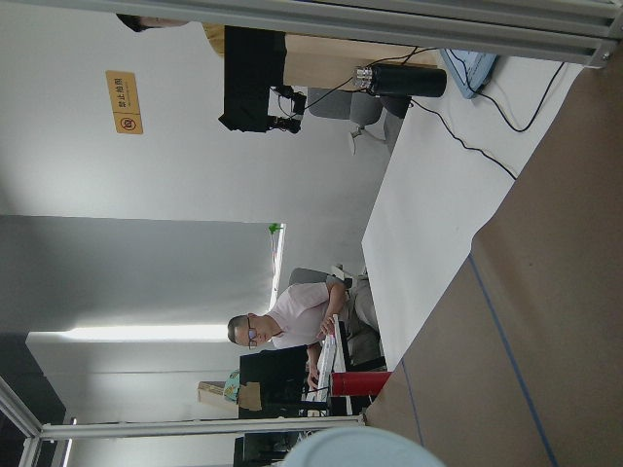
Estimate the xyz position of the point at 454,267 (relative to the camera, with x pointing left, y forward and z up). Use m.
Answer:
(-0.328, 1.046, -0.081)

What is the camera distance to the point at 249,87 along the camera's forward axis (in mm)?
1164

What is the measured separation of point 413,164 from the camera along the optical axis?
4.293ft

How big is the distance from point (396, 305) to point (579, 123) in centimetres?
93.7

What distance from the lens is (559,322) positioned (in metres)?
0.560

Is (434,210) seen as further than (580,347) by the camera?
Yes

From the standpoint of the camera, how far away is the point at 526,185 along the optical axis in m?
0.631

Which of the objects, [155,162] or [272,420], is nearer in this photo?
[272,420]

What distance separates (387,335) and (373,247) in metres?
0.335

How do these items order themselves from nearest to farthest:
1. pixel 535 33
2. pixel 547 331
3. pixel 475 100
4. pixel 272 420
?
pixel 535 33 < pixel 547 331 < pixel 475 100 < pixel 272 420

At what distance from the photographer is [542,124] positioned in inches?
29.80

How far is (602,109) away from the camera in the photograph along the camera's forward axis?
50.0 centimetres

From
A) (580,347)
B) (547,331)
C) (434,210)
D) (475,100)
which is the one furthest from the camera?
(434,210)

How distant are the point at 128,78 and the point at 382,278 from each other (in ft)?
6.134

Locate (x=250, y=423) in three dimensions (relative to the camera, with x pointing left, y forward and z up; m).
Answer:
(0.177, 1.282, -0.547)

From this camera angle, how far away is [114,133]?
272.4 centimetres

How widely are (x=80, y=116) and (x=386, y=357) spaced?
2.249 meters

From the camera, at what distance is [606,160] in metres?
0.493

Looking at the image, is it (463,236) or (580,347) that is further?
(463,236)

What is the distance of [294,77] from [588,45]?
0.790 meters

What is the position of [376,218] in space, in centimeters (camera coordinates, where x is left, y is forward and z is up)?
(-23.1, 163.6, 5.0)

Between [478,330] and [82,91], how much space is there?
2547 mm

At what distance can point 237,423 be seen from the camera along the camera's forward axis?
1.282m
